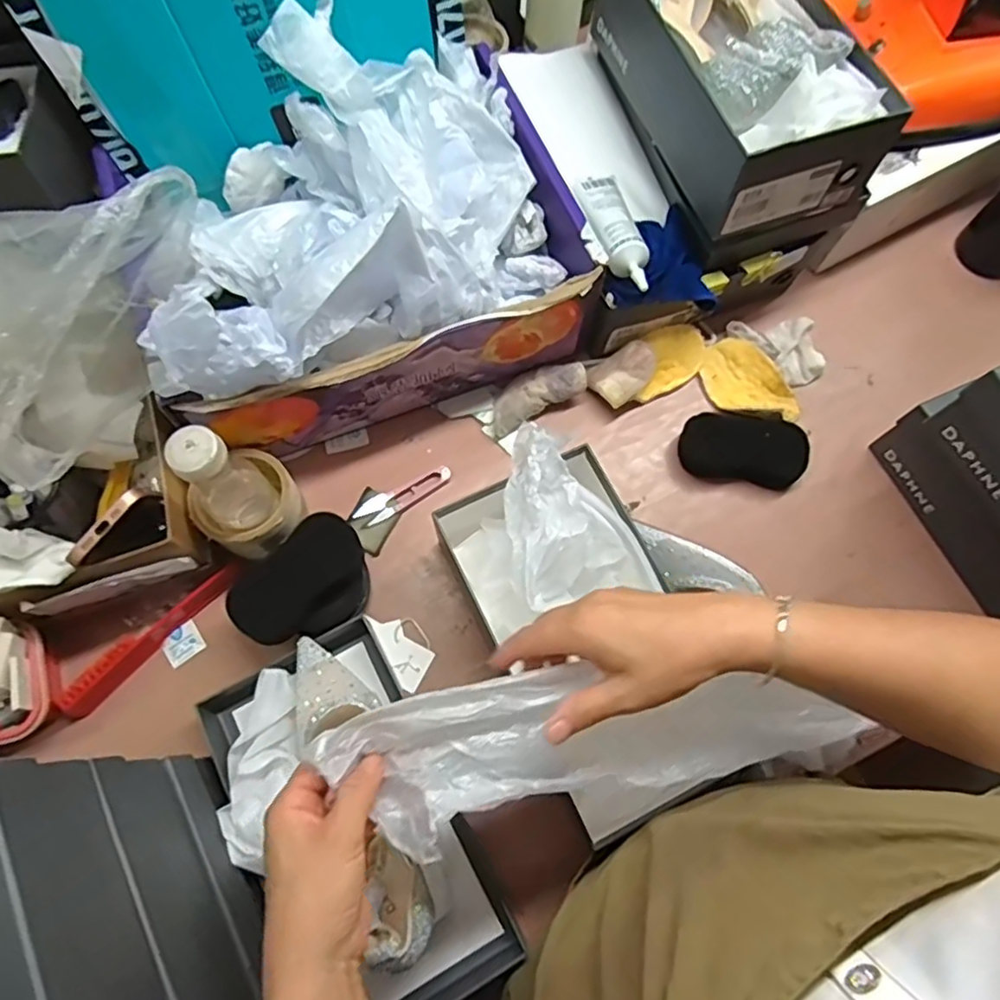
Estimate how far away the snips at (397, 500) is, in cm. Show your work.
Endpoints: (348, 521), (451, 476)
Physical span ≈ 11.4 cm
Span in the image = sqrt((451 - 348)^2 + (521 - 476)^2) = 112 px
Focal length ≈ 650 px
Depth = focal length * physical span / span in the image = 650 * 11.4 / 112 = 66.2 cm
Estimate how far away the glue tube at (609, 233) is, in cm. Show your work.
Endpoints: (592, 177), (643, 292)
Physical span ≈ 12.2 cm
Span in the image = sqrt((643 - 592)^2 + (292 - 177)^2) = 126 px
Depth = focal length * physical span / span in the image = 650 * 12.2 / 126 = 62.9 cm
